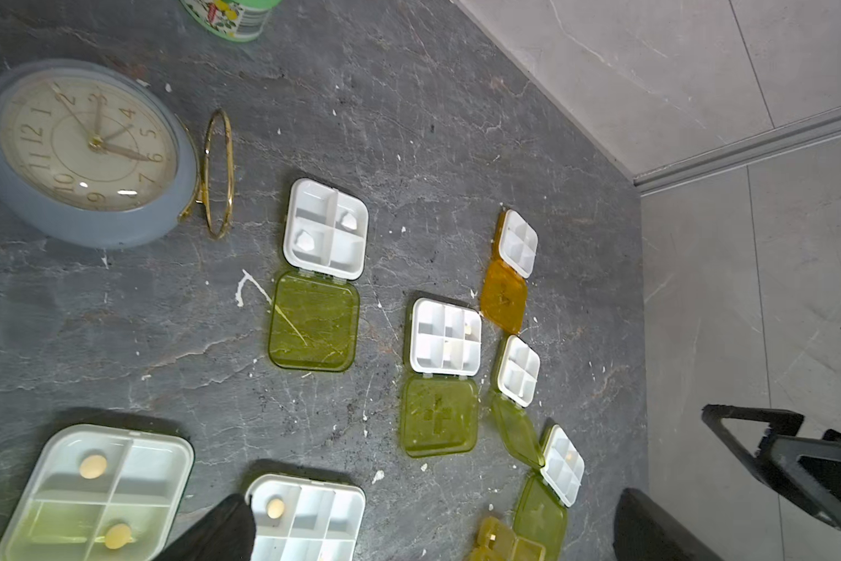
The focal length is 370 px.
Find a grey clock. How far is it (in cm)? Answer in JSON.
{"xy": [83, 151], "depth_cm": 18.2}
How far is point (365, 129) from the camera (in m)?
0.348
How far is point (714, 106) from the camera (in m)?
0.630
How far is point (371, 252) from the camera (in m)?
0.340
